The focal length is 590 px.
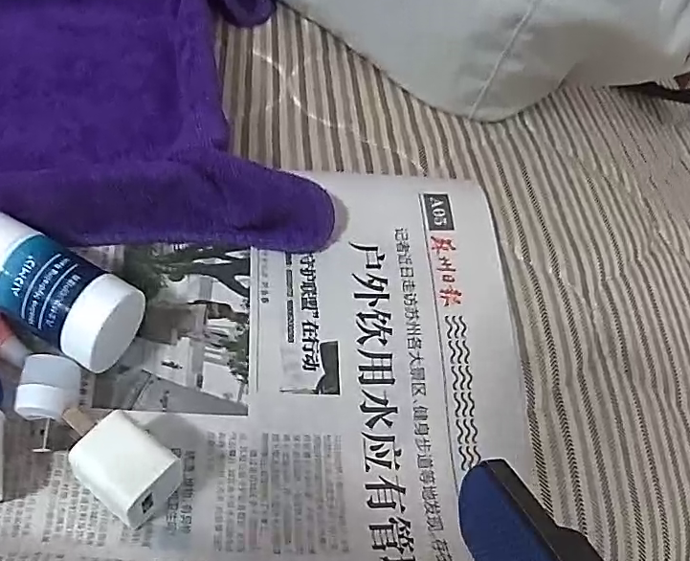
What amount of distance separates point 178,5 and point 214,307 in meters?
0.20

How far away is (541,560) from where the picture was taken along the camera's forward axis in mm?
83

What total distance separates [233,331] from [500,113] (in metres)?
0.22

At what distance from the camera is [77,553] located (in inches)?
6.50

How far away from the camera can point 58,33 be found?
0.31 m

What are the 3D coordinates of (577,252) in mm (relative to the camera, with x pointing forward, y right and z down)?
(302, 127, -15)

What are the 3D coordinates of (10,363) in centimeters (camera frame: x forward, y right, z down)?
(19.6, -12.6, 3.2)

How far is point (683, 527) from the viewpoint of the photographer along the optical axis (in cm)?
22.8

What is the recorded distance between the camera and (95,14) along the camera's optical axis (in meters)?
0.33

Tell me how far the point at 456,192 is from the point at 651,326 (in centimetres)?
12.9

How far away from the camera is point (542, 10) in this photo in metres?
0.26

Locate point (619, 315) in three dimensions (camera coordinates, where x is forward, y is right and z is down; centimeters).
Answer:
(28.7, 14.6, 1.7)

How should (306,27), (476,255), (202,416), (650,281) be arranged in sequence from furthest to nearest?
1. (306,27)
2. (650,281)
3. (476,255)
4. (202,416)

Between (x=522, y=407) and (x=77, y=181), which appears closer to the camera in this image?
(x=77, y=181)

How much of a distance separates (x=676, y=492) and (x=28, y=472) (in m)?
0.28

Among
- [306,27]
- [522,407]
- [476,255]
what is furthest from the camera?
[306,27]

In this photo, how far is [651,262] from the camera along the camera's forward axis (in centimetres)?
31.6

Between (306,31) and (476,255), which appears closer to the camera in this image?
(476,255)

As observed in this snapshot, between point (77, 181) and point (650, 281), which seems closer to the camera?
point (77, 181)

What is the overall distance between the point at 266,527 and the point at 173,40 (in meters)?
0.27

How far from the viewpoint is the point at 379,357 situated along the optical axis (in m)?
0.24

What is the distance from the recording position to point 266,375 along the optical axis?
22.6 centimetres

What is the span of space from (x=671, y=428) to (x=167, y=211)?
0.863 ft
